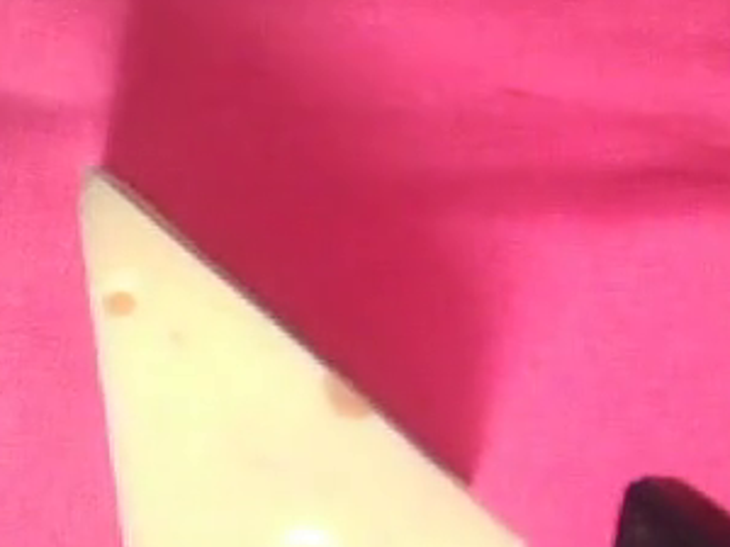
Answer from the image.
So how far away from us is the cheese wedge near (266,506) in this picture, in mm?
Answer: Estimated at 140 mm.
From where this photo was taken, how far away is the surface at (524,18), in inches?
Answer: 6.9 in or so.
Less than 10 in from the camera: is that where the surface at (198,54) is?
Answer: yep
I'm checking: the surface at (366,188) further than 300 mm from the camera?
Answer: nope
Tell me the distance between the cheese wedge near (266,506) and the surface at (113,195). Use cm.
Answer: Roughly 4.1 cm.
